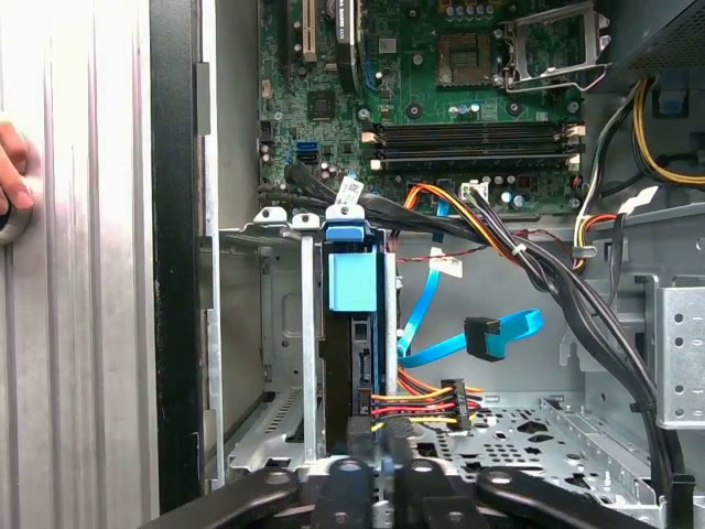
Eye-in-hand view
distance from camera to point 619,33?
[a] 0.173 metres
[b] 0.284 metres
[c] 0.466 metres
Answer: b
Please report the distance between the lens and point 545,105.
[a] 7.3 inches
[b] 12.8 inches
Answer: b
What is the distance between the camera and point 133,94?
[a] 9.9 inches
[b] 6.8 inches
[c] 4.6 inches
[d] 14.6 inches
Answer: d
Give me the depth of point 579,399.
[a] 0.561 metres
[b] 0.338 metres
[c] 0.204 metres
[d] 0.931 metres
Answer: b
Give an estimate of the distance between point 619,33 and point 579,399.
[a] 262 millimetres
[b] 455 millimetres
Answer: a
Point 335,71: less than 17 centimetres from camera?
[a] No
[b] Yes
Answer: a
